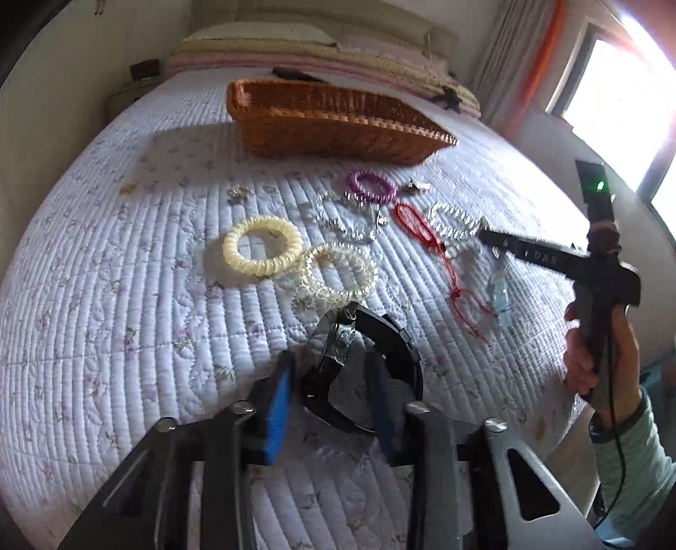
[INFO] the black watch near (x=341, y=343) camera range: 108 mm
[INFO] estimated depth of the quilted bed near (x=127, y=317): 122 mm
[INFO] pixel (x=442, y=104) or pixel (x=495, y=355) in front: pixel (x=495, y=355)
